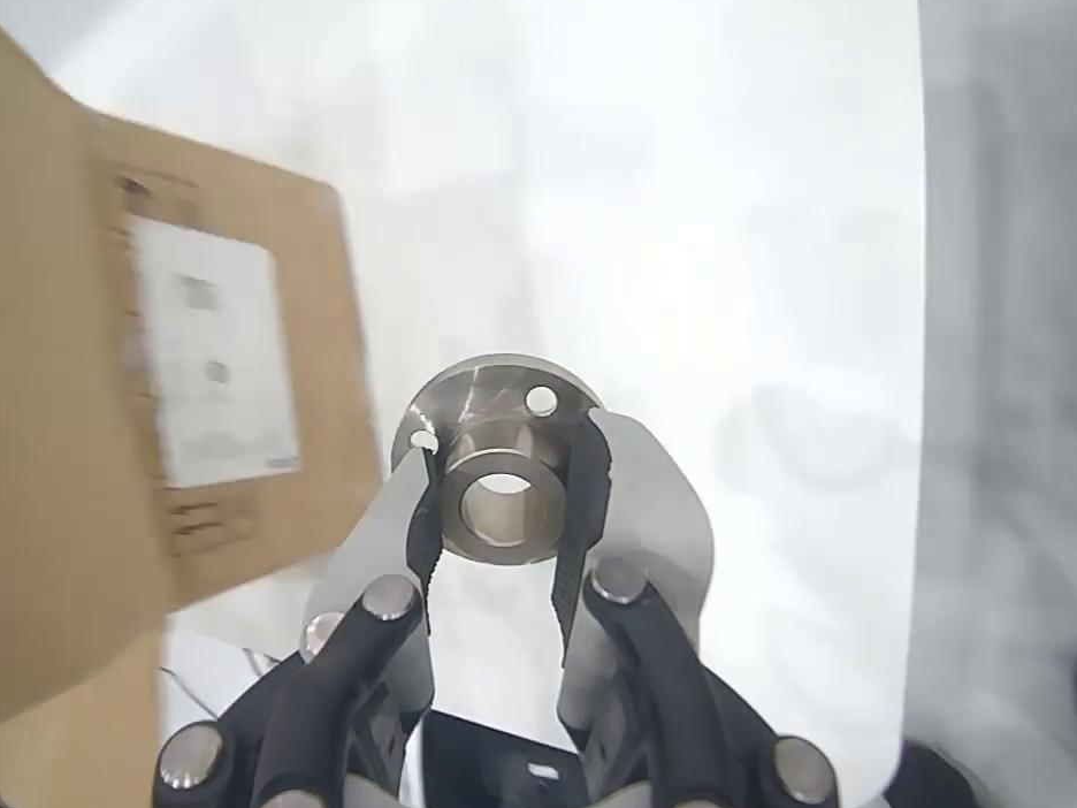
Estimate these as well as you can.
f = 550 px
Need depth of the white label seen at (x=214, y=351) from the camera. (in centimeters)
28 cm.
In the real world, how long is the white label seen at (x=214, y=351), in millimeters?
130 mm.
